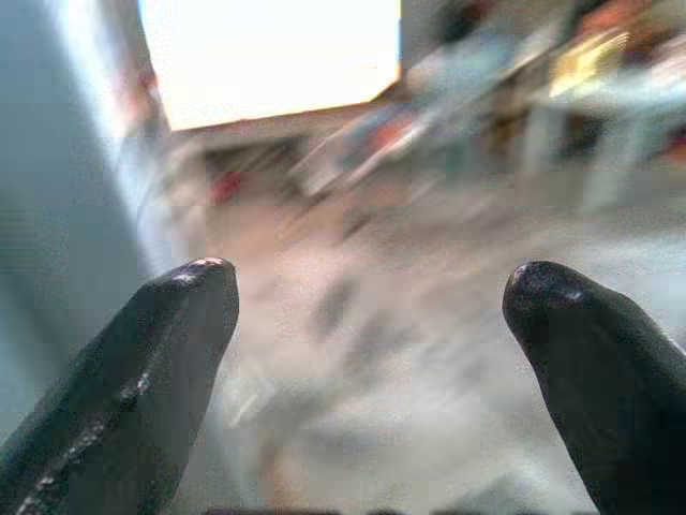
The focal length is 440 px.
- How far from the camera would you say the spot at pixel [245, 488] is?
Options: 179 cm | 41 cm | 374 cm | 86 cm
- 86 cm
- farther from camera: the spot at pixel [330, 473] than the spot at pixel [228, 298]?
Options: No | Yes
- Yes
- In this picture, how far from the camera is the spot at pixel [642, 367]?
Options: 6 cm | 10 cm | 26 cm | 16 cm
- 6 cm
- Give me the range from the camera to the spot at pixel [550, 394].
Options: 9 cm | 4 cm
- 9 cm
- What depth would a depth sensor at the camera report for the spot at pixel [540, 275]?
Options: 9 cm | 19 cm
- 9 cm
